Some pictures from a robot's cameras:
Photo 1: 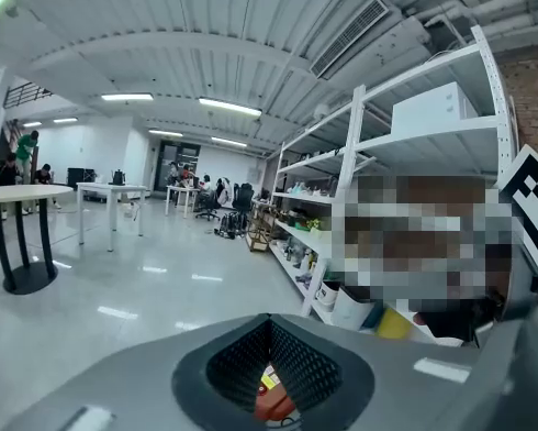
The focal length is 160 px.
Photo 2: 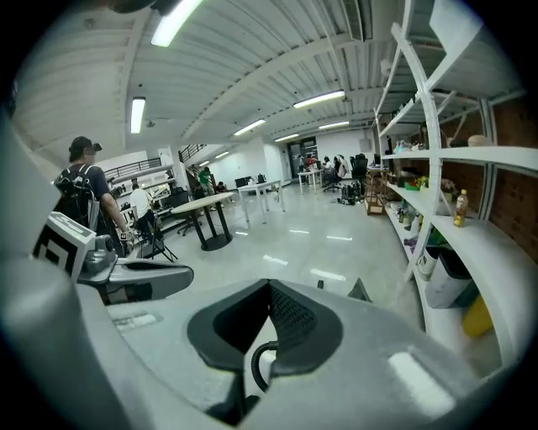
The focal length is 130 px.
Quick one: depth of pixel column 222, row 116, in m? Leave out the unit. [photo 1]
4.05

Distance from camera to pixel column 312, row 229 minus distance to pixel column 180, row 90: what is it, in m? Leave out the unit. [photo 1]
-0.91

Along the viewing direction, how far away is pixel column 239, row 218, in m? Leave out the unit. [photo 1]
3.67

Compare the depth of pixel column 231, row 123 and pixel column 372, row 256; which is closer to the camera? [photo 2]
pixel column 372, row 256

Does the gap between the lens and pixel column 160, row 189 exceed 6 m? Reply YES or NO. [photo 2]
NO

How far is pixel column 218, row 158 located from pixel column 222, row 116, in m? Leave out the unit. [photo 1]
1.44

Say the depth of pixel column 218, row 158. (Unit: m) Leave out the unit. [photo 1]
5.21

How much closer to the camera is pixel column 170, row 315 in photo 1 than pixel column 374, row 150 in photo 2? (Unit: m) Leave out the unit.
3.63

